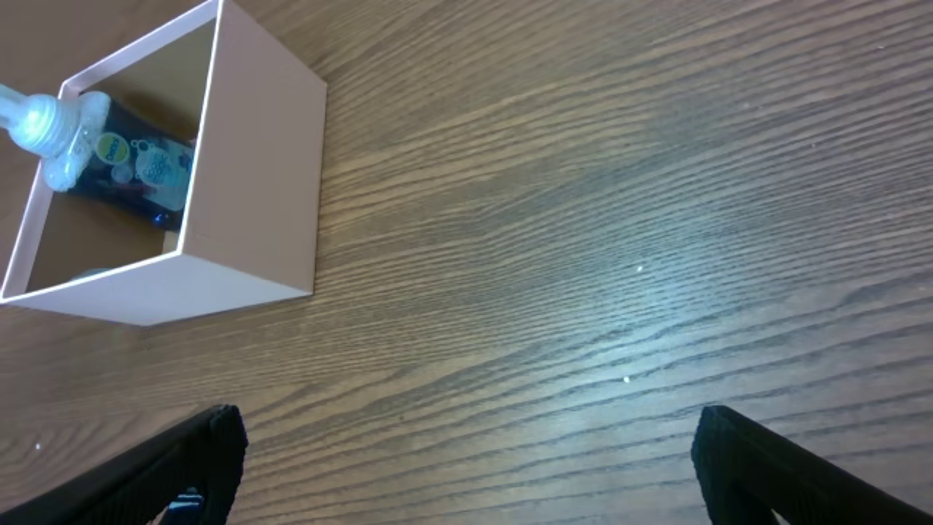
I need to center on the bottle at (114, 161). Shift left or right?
For alignment with the bottle at (114, 161), the direction of travel is left.
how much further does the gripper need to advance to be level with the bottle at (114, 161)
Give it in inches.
In the pointing direction, the distance still to close between the jaws and the bottle at (114, 161) is 11.2 in.
